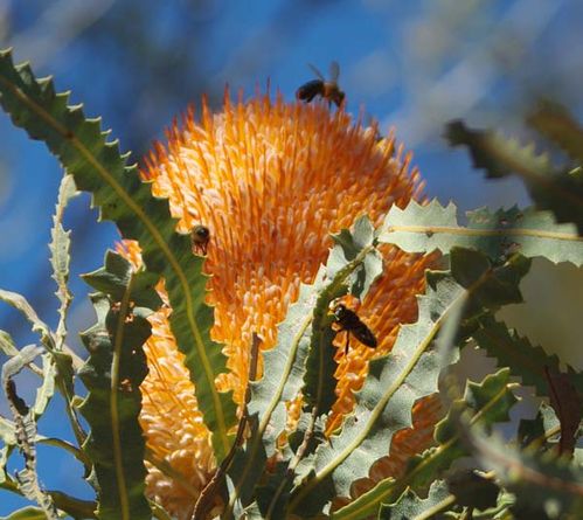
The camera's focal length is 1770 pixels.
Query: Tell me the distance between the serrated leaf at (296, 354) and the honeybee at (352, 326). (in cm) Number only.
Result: 2.7
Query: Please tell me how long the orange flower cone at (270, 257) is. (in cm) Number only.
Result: 11.4
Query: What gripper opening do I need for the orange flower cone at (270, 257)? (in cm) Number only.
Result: 7.7
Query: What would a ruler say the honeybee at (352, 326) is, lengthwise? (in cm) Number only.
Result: 1.4
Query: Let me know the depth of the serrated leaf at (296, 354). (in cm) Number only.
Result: 40.9
